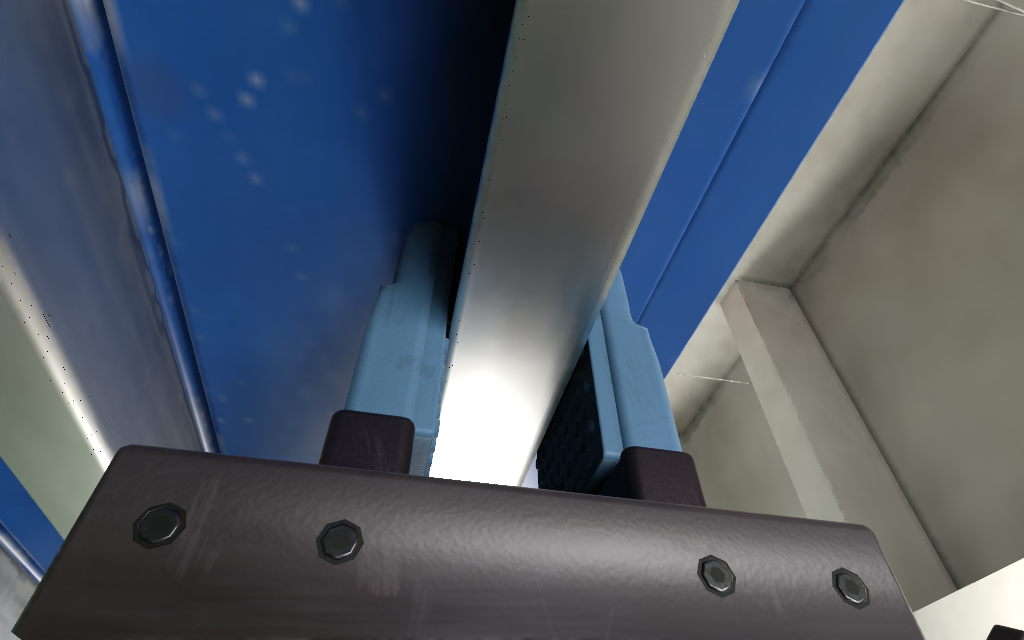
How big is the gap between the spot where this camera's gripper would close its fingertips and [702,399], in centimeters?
559.8

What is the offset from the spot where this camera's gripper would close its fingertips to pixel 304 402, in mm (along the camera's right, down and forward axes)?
(-57, 28, 30)

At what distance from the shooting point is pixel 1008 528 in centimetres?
256.3

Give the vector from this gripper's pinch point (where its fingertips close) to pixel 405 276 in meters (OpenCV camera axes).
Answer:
(-0.017, -0.003, -0.030)

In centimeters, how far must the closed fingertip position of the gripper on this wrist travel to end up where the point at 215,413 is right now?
9.7

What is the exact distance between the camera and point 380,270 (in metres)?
0.127

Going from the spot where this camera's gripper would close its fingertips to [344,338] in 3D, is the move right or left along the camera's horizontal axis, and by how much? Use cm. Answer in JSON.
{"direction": "left", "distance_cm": 4.0}

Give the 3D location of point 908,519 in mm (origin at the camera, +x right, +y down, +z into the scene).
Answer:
(2132, 1073, 2990)

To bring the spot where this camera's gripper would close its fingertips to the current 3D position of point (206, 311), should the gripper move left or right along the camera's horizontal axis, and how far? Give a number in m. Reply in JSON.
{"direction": "left", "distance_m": 0.072}

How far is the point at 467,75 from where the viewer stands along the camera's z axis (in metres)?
0.097

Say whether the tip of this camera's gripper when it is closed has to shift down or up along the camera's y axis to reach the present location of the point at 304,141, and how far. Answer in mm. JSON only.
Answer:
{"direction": "up", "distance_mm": 29}

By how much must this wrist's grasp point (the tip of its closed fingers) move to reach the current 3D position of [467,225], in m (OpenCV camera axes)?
(-0.007, -0.016, -0.012)

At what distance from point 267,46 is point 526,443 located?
0.087 metres

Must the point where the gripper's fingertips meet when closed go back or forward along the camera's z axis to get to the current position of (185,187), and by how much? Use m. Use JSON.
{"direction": "back", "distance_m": 0.019}

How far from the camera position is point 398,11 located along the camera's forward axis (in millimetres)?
90

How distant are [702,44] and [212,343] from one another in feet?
0.438

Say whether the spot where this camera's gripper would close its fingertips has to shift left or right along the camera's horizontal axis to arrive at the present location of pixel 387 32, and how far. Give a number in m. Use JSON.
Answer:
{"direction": "left", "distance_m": 0.018}

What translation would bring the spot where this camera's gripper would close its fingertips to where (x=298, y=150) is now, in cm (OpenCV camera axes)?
(-3.8, -2.8, -2.4)

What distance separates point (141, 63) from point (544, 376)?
88 mm

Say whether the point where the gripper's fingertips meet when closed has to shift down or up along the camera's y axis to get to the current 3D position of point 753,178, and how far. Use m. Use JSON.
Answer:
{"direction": "up", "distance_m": 0.025}
